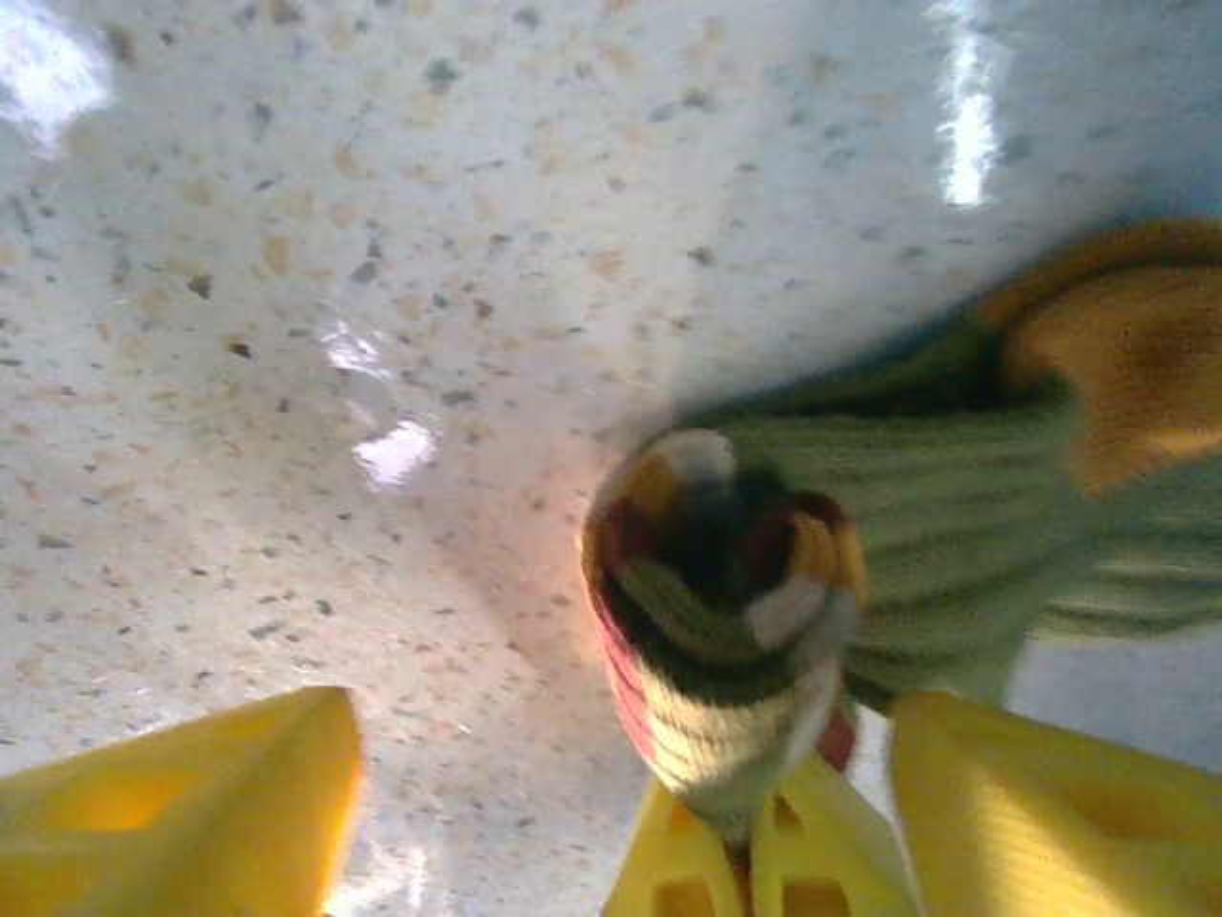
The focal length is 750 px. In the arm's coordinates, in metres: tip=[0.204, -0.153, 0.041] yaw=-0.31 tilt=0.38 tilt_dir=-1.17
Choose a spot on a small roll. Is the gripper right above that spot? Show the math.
Small roll: at (726, 612)
Spot straight below the gripper: (611, 696)
Gap right in the image ≈ 0.013 m
Gap up in the image ≈ 0.015 m
Image right, in the arm's axes = (cos(yaw), sin(yaw)) = (cos(-0.31), sin(-0.31)) = (0.952, -0.305)
Image up, in the arm's axes = (-sin(yaw), cos(yaw)) = (0.305, 0.952)
Move = gap right × image right + gap up × image up = 0.013 × (0.952, -0.305) + 0.015 × (0.305, 0.952) = (0.017, 0.010) m
Target = tip + move = (0.204, -0.153) + (0.017, 0.010) = (0.221, -0.143) m
Length of the move = √(0.017² + 0.010²) = 0.01972 m
Lined up (within 0.02 m)? 0.01972 < 0.02, so yes
